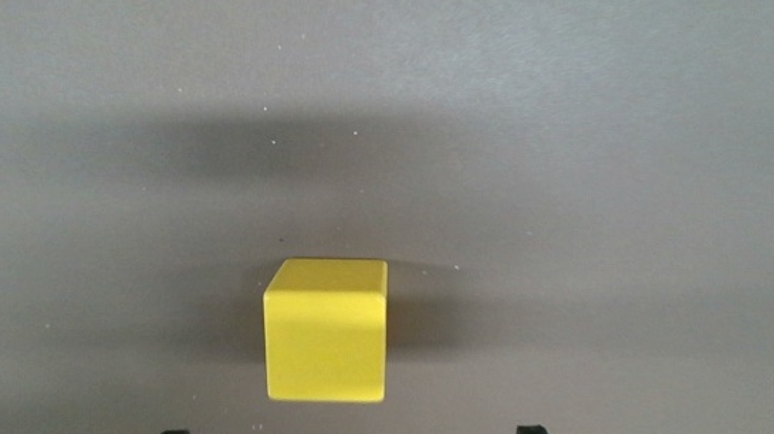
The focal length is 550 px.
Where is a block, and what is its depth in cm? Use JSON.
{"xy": [325, 304], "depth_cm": 22.3}
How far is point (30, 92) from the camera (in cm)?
24.9
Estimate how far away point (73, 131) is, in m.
0.253
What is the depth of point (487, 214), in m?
0.261
